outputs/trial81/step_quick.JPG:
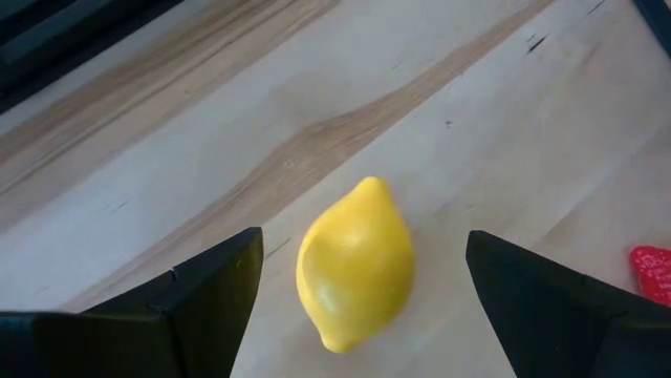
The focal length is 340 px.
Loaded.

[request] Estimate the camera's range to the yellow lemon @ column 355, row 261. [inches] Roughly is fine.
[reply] ~4 inches
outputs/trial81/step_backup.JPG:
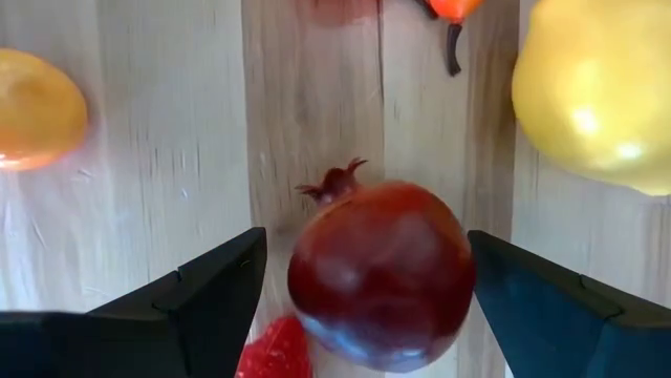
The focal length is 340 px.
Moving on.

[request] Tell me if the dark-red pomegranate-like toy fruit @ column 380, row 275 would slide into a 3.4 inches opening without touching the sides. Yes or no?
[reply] yes
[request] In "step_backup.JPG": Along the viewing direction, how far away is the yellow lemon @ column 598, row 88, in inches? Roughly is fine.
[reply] ~3 inches
